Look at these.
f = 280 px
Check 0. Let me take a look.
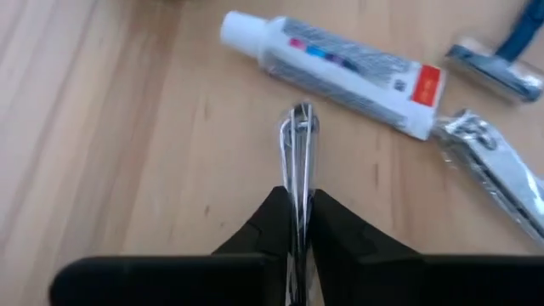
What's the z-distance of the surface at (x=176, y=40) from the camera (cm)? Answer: 14 cm.
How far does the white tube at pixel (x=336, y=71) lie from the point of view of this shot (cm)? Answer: 12 cm.
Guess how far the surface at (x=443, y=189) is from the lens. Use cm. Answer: 11 cm.
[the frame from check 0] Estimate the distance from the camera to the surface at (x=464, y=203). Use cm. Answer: 11 cm.
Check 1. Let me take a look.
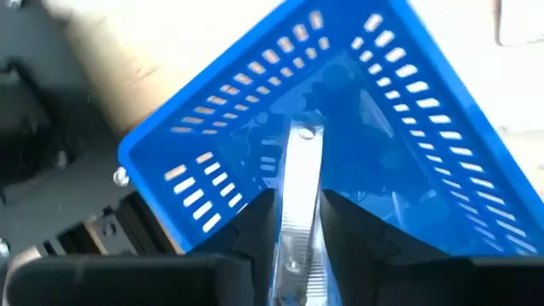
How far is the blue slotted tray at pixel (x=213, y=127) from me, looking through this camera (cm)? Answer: 13 cm.
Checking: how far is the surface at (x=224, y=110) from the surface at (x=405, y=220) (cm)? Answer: 11 cm.
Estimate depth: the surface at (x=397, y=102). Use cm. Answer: 12 cm.
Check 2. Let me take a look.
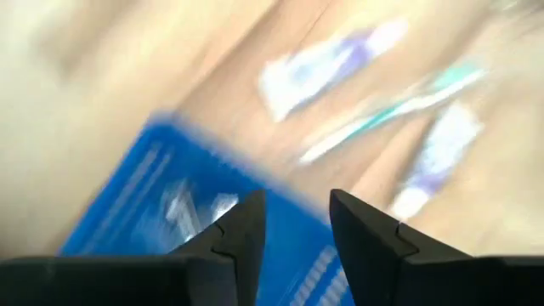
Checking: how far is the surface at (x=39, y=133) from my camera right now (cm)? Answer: 17 cm.
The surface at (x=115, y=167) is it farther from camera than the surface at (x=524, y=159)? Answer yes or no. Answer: No.
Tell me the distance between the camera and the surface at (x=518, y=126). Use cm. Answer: 25 cm.
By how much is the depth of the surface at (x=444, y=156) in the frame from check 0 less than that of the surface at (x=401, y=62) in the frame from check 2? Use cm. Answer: 10 cm.
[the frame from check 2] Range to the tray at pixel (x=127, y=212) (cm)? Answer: 19 cm.
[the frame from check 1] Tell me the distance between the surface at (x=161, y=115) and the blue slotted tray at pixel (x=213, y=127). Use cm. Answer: 4 cm.
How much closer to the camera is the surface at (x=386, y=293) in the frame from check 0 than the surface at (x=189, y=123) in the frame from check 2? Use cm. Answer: 15 cm.
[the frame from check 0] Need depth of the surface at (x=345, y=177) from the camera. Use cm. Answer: 11 cm.
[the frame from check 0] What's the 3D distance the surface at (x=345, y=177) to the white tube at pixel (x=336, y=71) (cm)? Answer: 4 cm.
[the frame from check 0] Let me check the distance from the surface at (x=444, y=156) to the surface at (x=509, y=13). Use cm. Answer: 9 cm.
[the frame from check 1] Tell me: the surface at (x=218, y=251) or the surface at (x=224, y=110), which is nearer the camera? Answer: The surface at (x=218, y=251).
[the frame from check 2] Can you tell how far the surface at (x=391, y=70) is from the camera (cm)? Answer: 22 cm.
